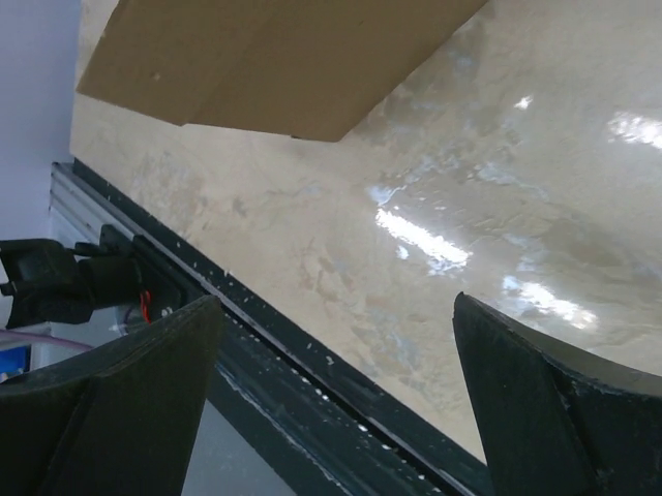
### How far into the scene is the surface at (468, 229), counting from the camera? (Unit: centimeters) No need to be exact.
27 centimeters

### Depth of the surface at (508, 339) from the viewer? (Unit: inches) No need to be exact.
4 inches

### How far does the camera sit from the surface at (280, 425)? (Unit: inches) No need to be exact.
15 inches

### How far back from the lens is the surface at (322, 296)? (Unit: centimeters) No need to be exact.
35 centimeters

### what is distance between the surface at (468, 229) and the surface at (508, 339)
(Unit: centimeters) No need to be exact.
18 centimeters

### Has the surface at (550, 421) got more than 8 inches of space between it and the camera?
no

